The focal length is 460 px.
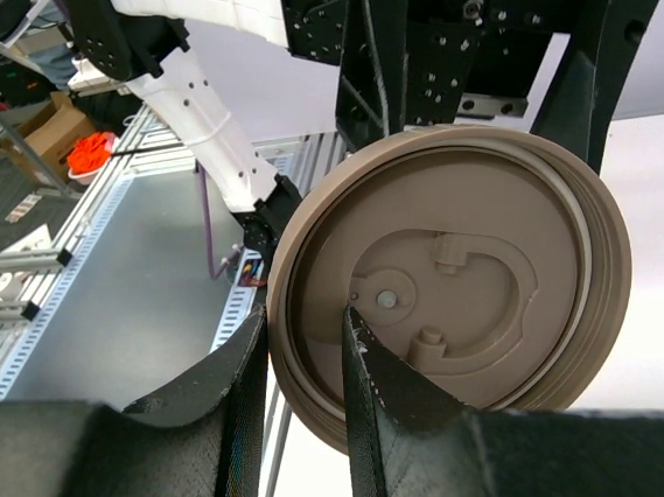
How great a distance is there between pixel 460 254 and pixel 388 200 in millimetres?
31

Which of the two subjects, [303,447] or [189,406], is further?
[303,447]

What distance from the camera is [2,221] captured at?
8.953 ft

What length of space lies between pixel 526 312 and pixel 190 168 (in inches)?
35.03

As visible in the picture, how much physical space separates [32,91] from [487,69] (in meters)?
3.64

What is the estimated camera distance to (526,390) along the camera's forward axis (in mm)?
169

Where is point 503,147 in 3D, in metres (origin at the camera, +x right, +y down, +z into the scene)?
(0.049, -0.029, 0.133)

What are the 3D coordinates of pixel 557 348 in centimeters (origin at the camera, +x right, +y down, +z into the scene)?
(8.0, 3.6, 16.4)

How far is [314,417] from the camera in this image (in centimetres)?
15.1

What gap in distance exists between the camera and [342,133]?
0.23m

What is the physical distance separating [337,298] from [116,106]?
9.876 feet

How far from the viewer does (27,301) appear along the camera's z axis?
77.1 cm

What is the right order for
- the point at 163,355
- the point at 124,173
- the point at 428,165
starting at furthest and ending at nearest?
the point at 124,173
the point at 163,355
the point at 428,165

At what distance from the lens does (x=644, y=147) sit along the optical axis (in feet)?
2.12

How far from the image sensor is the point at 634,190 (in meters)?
0.60

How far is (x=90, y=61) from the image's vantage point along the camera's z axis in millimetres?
436

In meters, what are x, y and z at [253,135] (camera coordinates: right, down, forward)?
(-0.158, -0.227, 0.919)

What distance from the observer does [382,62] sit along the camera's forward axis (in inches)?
7.00

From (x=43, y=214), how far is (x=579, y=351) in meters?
3.06

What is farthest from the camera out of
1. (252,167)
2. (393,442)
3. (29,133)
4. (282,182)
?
(29,133)

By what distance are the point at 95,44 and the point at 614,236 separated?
0.45 m

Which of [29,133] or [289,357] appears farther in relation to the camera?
[29,133]

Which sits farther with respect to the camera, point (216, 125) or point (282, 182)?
point (282, 182)
